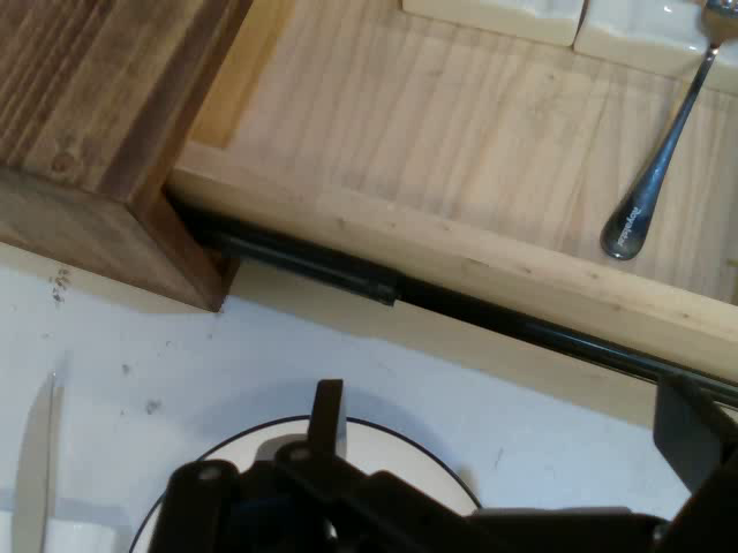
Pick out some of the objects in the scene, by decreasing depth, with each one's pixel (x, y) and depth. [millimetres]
- wooden drawer: [487, 166]; 398 mm
- white ceramic dish: [661, 37]; 398 mm
- metal fork: [624, 235]; 376 mm
- metal knife: [29, 519]; 354 mm
- white plate: [370, 448]; 338 mm
- wooden drawer: [99, 100]; 286 mm

